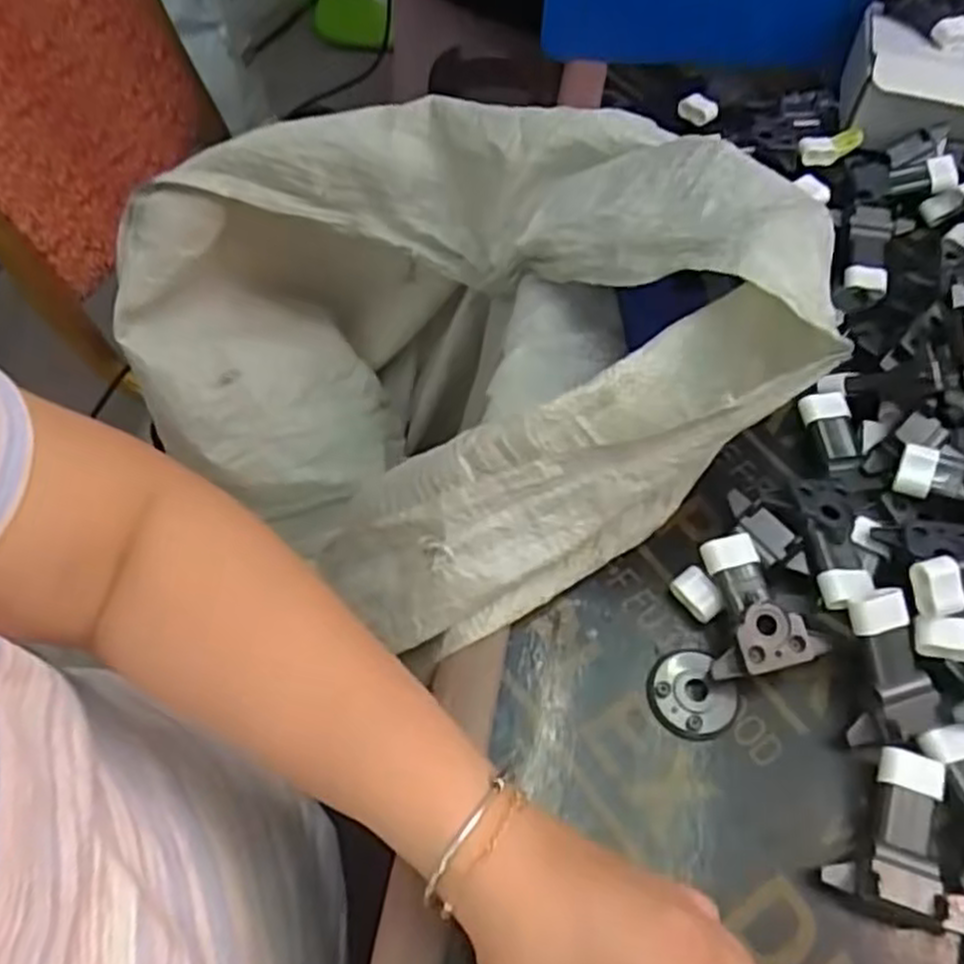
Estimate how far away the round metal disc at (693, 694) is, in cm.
37.2
